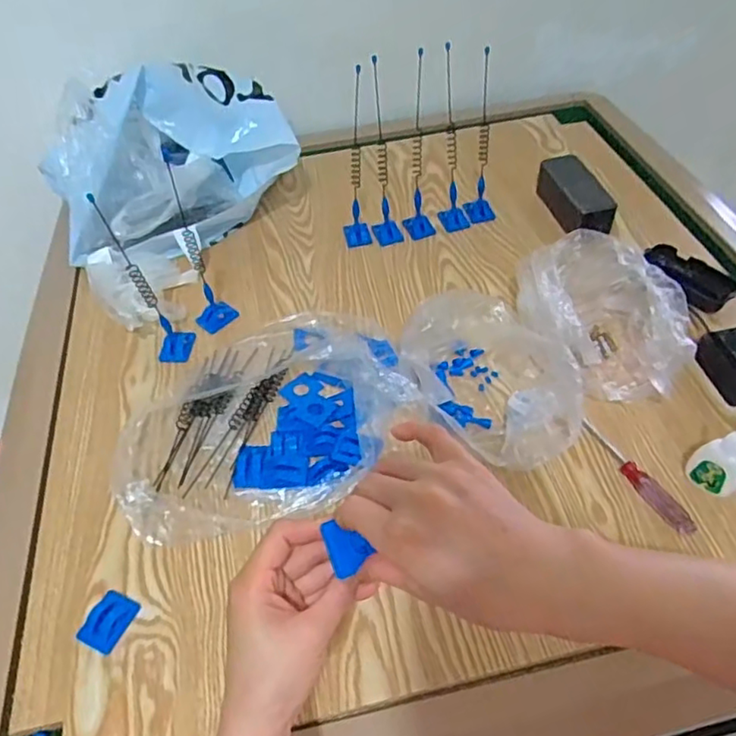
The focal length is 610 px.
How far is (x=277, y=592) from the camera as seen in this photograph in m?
0.354

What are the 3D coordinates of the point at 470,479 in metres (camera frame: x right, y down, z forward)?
(0.053, 0.059, 0.319)

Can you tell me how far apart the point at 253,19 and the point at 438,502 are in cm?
116.9

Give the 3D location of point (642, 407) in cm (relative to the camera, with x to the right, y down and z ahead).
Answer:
(28.0, 4.1, 62.3)

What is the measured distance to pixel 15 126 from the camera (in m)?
1.122

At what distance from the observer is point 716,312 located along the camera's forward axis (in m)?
0.698

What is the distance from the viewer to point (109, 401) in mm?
679

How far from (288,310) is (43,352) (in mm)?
302

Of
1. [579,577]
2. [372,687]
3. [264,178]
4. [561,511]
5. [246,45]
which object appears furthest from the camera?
[246,45]

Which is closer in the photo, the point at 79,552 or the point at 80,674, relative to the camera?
the point at 80,674

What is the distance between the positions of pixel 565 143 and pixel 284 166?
1.500ft

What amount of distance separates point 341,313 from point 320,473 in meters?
0.229

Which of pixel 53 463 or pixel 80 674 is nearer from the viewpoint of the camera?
pixel 80 674

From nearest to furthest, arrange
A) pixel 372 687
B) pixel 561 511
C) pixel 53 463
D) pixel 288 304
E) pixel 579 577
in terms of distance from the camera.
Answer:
1. pixel 579 577
2. pixel 372 687
3. pixel 561 511
4. pixel 53 463
5. pixel 288 304

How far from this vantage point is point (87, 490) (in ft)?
1.983

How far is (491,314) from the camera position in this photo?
0.686 metres

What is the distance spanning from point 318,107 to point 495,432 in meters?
0.931

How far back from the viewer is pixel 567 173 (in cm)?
83.7

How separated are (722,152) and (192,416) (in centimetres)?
139.7

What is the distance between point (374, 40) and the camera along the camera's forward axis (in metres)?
1.183

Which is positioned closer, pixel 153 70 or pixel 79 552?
pixel 79 552

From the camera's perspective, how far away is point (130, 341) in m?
0.739

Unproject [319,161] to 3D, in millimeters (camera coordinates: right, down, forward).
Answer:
(-79, -332, 982)
